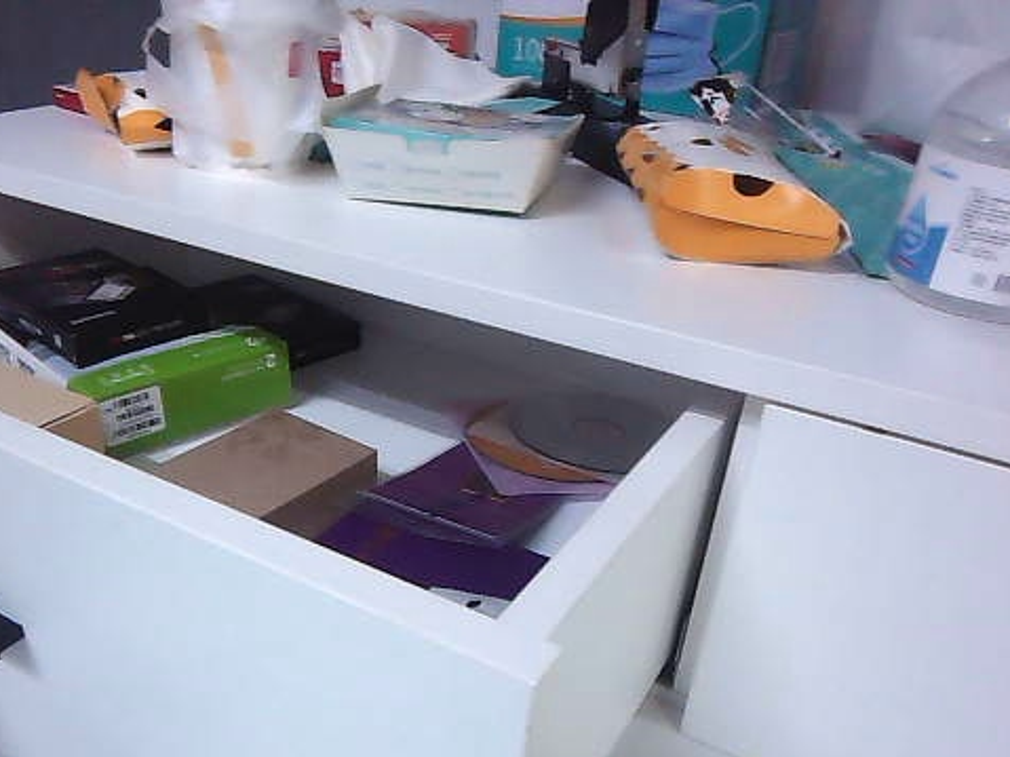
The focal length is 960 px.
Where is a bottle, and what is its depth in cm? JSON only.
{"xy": [989, 190], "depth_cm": 39.6}
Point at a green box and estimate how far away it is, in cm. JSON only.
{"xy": [190, 386], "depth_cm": 58.7}
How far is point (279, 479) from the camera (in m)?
0.529
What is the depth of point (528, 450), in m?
0.600
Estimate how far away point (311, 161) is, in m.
0.613
